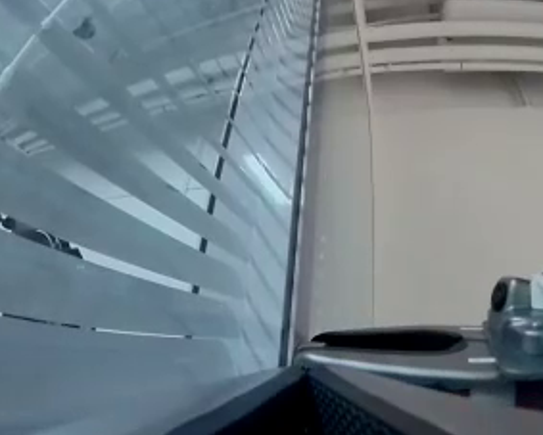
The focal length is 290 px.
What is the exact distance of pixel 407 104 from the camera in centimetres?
176.1

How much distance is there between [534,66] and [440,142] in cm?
78.1

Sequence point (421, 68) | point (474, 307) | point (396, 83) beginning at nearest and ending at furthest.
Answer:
point (474, 307)
point (421, 68)
point (396, 83)

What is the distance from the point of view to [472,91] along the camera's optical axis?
1.647 m

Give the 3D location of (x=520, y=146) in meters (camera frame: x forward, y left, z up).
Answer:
(1.385, -1.520, 0.440)

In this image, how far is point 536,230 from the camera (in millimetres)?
1189

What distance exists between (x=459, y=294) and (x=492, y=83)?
155.1 centimetres

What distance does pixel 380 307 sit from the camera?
132.2 cm

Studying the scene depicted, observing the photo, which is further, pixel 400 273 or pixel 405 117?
pixel 405 117

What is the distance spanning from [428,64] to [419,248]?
3.563 ft

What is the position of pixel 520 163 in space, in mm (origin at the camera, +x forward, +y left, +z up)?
(1349, -1468, 321)

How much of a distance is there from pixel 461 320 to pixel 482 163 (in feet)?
3.020

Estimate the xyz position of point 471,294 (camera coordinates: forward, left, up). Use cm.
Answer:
(120.7, -97.1, -38.3)

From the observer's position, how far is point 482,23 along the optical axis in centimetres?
120.8

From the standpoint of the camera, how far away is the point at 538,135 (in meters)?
1.369

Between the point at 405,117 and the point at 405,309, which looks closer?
the point at 405,309

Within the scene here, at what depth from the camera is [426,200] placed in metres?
1.460

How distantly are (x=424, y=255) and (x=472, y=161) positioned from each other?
671 mm

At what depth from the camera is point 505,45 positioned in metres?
1.234

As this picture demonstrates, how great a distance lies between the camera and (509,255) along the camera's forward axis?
120.1 centimetres

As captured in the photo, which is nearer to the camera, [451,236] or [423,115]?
[451,236]

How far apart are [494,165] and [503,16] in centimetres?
89.1

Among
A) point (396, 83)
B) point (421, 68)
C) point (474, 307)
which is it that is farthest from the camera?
point (396, 83)
